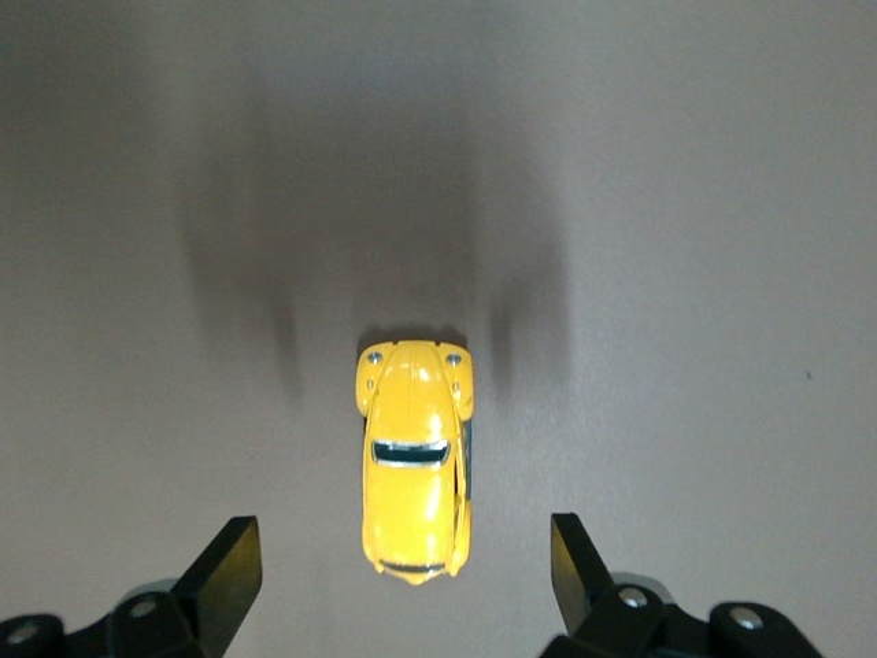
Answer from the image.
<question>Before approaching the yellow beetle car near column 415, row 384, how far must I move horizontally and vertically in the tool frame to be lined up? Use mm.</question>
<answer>2 mm to the right; 37 mm up</answer>
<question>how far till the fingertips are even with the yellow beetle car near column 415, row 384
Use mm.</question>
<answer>33 mm</answer>
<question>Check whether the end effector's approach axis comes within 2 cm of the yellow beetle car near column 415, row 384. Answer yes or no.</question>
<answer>no</answer>
